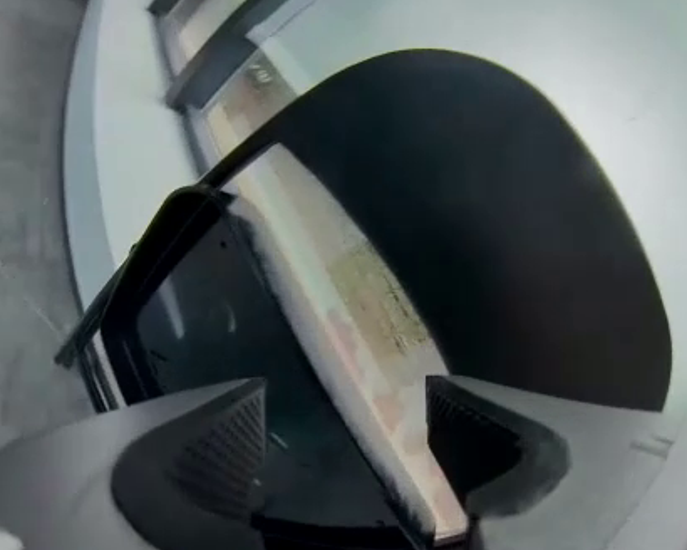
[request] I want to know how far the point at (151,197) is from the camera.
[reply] Roughly 46.0 cm
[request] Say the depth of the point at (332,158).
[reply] Roughly 18.9 cm
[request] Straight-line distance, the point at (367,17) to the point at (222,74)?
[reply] Roughly 47.3 cm
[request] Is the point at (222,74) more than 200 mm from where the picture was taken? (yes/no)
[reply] Yes
